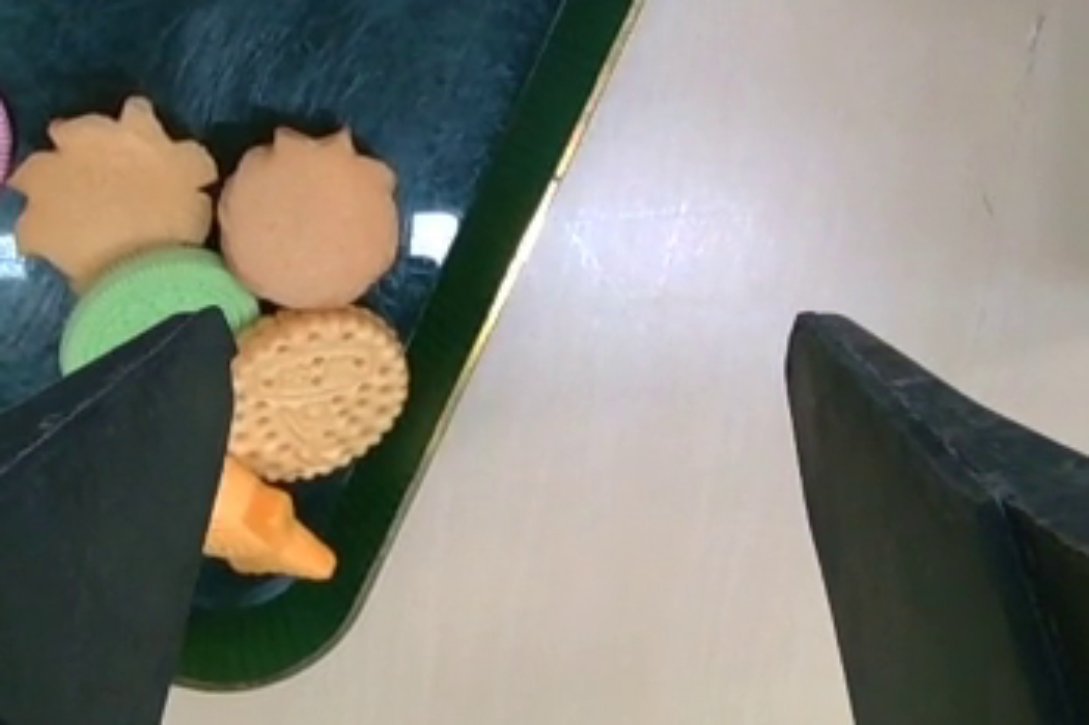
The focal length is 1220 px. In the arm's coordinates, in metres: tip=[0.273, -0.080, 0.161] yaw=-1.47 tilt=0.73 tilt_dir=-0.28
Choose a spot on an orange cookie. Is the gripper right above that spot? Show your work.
Orange cookie: at (309, 216)
Going straight down, the gripper lands at: (344, 147)
Gap right in the image ≈ -0.008 m
Gap up in the image ≈ -0.014 m
Image right, in the arm's axes = (cos(yaw), sin(yaw)) = (cos(-1.47), sin(-1.47)) = (0.101, -0.995)
Image up, in the arm's axes = (-sin(yaw), cos(yaw)) = (0.995, 0.101)
Move = gap right * image right + gap up * image up = -0.008 * (0.101, -0.995) + (-0.014) * (0.995, 0.101) = (-0.015, 0.007) m
New position = tip + move = (0.273, -0.080) + (-0.015, 0.007) = (0.258, -0.073) m
Length of the move = sqrt((-0.015)^2 + 0.007^2) = 0.017 m
Lined up (within 0.02 m)? 0.017 < 0.02, so yes
